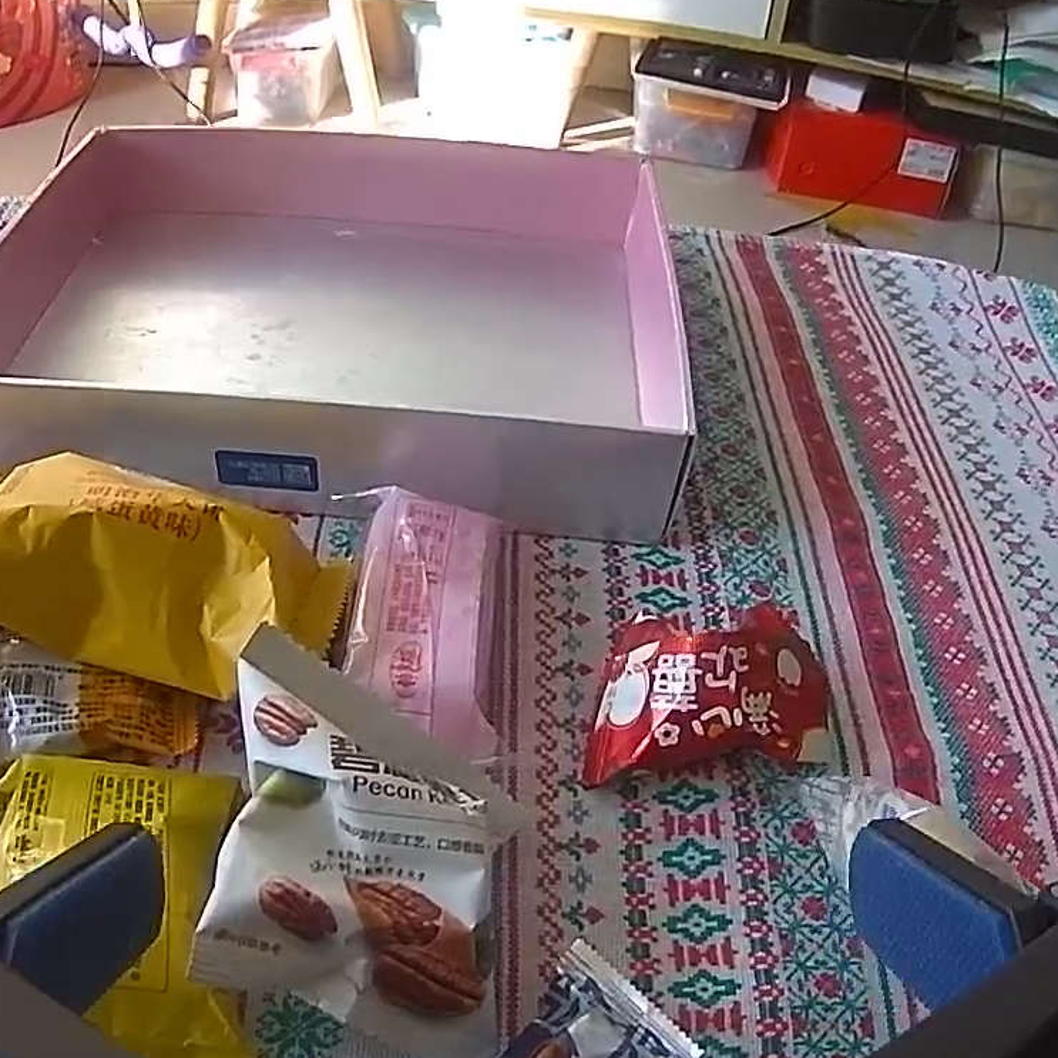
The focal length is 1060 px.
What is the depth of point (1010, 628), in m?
0.323
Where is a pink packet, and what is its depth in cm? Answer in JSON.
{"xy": [423, 614], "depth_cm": 27.0}
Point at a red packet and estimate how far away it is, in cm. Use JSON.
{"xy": [708, 699], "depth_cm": 25.5}
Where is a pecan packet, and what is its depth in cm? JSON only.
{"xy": [359, 870], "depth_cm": 20.7}
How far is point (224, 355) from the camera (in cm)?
38.0
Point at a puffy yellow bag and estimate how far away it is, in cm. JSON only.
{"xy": [117, 557], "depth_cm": 24.4}
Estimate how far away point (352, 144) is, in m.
0.432
